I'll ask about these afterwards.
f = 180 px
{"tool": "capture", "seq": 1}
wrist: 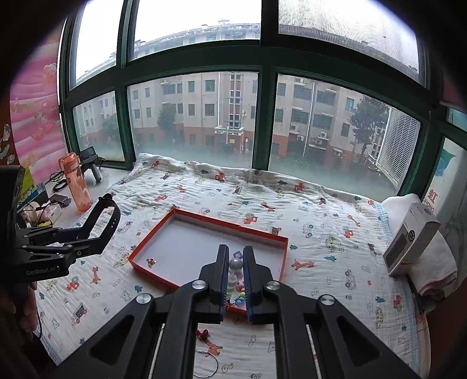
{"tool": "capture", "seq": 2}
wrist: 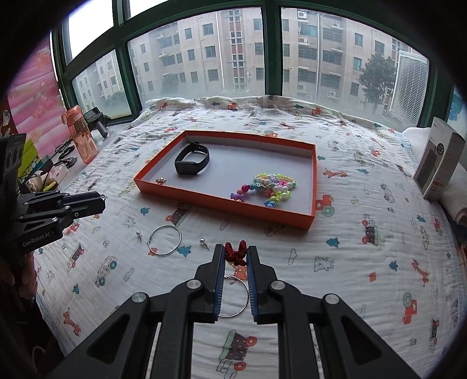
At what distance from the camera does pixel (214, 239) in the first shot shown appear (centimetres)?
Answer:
About 41.4cm.
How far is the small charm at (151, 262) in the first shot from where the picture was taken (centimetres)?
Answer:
34.5cm from the camera.
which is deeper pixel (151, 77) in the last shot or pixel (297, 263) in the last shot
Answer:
pixel (151, 77) in the last shot
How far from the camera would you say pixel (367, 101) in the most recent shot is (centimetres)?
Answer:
Somewhere near 41.6cm.
